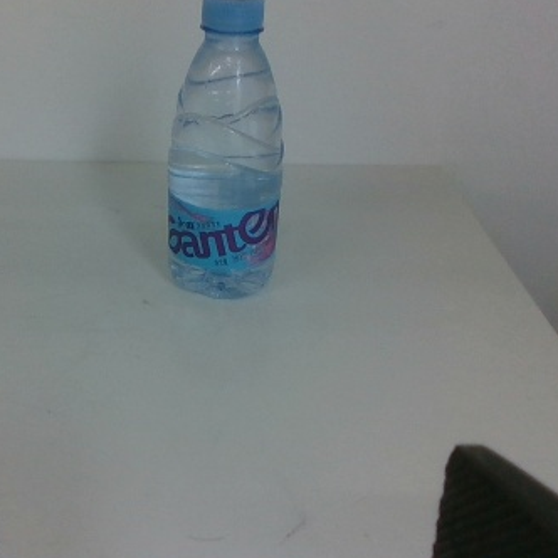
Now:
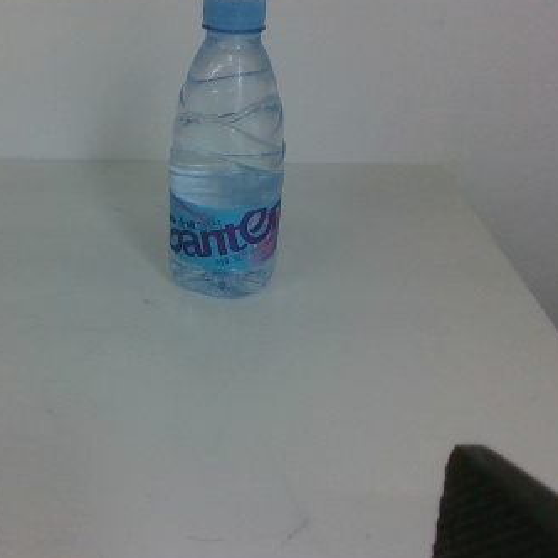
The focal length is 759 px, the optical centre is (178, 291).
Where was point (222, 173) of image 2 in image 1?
[221, 175]
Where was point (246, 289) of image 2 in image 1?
[244, 290]
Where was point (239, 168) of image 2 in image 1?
[238, 170]
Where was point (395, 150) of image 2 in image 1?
[394, 152]
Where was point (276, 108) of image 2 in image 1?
[274, 109]
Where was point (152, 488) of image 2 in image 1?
[151, 488]
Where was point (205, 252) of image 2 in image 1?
[204, 253]
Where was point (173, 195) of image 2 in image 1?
[172, 196]
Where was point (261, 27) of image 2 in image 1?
[259, 29]
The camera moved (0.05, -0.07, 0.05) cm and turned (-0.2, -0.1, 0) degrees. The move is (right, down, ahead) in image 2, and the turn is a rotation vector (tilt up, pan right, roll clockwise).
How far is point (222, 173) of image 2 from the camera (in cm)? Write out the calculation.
Same point in image 1: (221, 175)
Lens distortion: small
With the camera's turn undone = (221, 175) rotated by (0.2, 0.1, 0) degrees = (222, 172)
Parallax in y = 172 - 173 = -1 px, too small to triangulate
Estimated depth ≈ 41.5 cm
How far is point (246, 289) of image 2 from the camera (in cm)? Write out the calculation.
Same point in image 1: (244, 290)
Lens distortion: small
With the camera's turn undone = (244, 290) rotated by (0.2, 0.1, 0) degrees = (245, 287)
Parallax in y = 287 - 289 = -2 px, too small to triangulate
Estimated depth ≈ 45.5 cm
